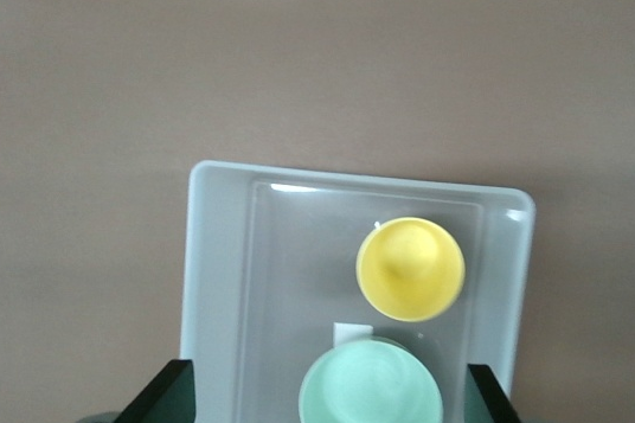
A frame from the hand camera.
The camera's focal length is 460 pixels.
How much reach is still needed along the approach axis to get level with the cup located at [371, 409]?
257 millimeters
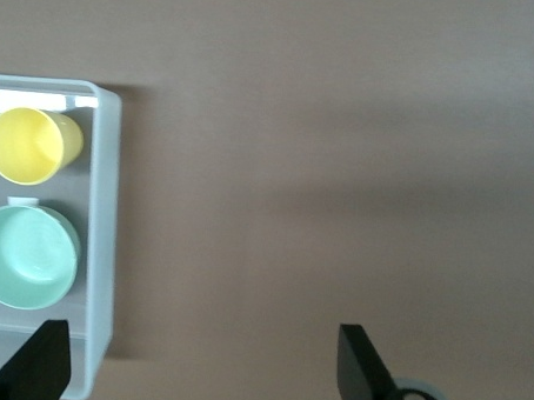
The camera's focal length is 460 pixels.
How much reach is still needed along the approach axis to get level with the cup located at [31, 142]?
341 millimeters
